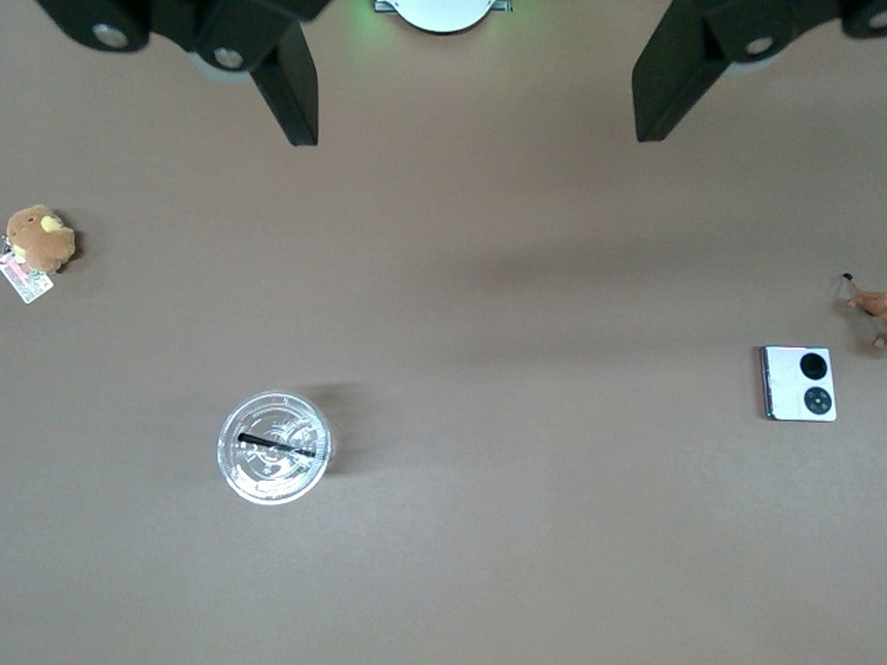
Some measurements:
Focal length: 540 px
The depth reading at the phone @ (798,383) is 0.61 m.
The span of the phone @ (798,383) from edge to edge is 0.08 m.
